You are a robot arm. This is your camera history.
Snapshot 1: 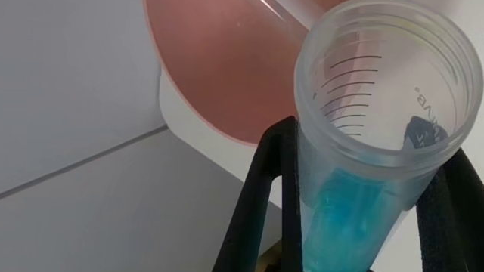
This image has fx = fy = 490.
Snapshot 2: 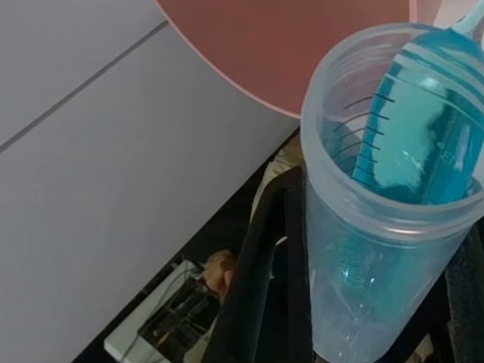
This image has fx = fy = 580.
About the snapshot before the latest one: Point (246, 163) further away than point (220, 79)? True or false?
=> True
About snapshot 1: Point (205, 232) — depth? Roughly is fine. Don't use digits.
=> Sixty-five centimetres
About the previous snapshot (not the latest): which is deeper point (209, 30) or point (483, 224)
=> Point (209, 30)
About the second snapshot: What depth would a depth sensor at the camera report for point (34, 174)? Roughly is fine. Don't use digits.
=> Forty-two centimetres
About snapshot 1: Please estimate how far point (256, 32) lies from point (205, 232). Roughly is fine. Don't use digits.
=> Thirty-eight centimetres
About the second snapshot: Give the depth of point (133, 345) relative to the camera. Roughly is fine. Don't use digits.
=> Two hundred sixty-six centimetres
